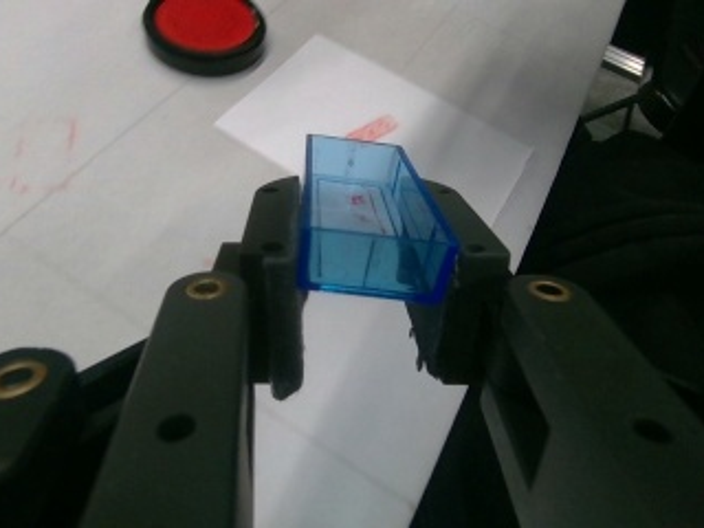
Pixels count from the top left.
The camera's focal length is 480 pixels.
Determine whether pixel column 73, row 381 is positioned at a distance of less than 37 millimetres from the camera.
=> Nope
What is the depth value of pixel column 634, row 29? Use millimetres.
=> 1209 millimetres
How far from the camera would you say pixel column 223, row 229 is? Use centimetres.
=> 21.3 centimetres
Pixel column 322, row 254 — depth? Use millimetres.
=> 86 millimetres
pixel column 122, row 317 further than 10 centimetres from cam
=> Yep
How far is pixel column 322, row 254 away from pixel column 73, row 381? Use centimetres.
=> 4.4 centimetres
